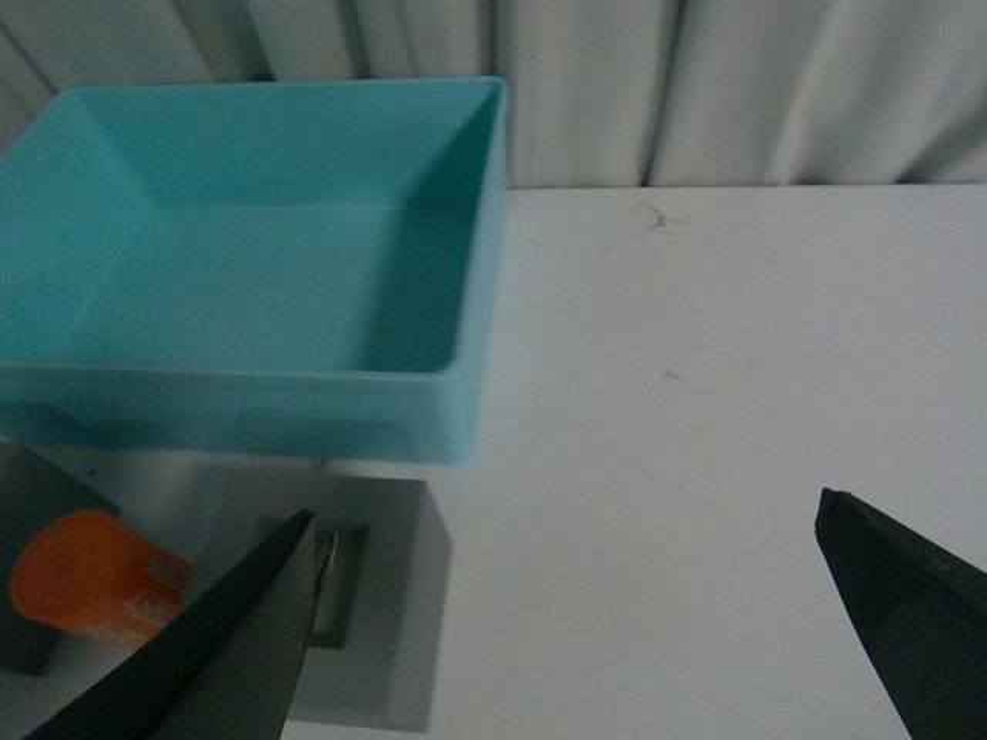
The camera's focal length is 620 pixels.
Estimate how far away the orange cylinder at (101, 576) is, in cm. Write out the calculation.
Actual span ≈ 4.8 cm
Opposite edges: (81, 634), (120, 522)
Apparent span = √((120 − 81)² + (634 − 522)²) = 119 px
Distance = focal length × actual span ÷ apparent span = 620 × 4.8 ÷ 119 = 25.0 cm
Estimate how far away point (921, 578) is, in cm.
7.8
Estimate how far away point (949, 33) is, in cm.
37.3
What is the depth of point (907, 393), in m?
0.36
